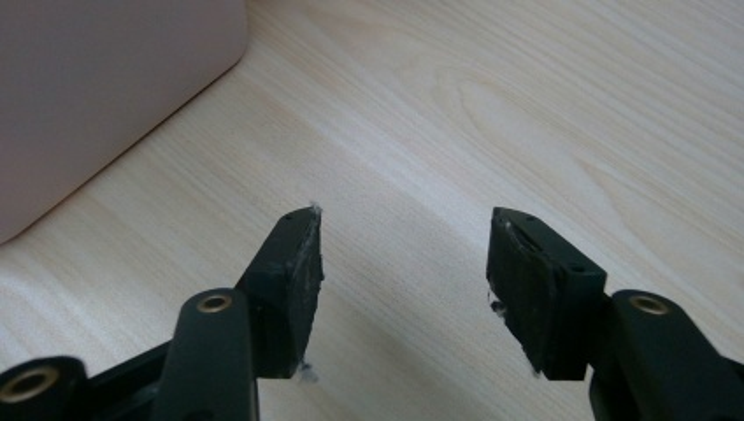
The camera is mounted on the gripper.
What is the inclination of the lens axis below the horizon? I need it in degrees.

67 degrees

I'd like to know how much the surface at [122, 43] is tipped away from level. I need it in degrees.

89 degrees

